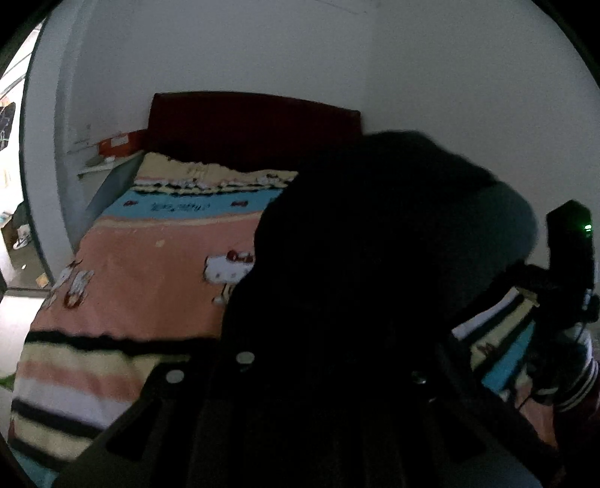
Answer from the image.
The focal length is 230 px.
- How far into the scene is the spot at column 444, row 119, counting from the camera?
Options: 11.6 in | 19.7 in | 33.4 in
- 33.4 in
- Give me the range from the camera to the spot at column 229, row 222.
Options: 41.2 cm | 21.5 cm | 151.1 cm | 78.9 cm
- 78.9 cm
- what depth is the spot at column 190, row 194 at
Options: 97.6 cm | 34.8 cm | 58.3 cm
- 97.6 cm
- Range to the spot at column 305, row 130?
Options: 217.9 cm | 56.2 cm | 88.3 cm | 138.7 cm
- 138.7 cm
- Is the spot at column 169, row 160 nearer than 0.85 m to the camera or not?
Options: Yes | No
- No
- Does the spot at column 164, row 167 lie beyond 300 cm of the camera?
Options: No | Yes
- No
